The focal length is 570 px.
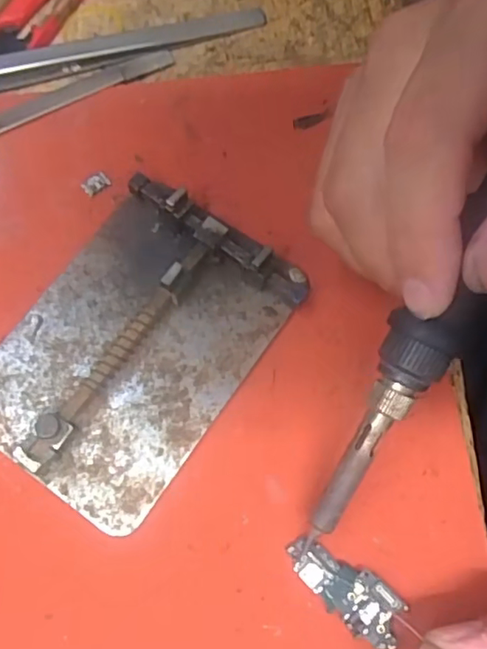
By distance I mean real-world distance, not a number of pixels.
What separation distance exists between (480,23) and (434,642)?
16.5 cm

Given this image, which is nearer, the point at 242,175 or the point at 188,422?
the point at 188,422

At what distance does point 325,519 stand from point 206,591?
4.7cm

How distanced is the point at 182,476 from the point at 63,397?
5.1 cm

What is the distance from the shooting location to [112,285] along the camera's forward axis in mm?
215

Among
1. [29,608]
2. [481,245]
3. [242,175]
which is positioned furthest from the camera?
[242,175]

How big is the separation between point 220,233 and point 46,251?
0.069 m

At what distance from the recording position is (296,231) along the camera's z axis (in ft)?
0.759

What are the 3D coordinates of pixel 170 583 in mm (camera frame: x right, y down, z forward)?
(-24, 86, 183)

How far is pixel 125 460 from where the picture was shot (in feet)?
0.634

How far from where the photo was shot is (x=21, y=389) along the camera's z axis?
199mm

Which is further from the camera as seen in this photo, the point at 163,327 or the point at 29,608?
the point at 163,327

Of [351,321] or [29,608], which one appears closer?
[29,608]

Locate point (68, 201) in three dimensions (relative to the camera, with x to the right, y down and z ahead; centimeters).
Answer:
(-7.0, -4.9, 22.9)

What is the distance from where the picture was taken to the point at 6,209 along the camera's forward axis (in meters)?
0.226

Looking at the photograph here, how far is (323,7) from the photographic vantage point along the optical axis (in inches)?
10.87

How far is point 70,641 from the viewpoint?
0.574 ft

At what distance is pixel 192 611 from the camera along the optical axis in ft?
0.592

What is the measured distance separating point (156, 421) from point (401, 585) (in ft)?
0.320

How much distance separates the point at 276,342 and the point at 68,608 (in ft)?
0.378

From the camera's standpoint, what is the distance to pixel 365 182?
165mm

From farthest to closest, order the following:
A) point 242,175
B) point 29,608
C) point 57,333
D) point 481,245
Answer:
point 242,175 > point 57,333 > point 29,608 > point 481,245

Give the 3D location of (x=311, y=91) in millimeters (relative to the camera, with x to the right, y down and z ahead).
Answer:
(28, -99, 253)
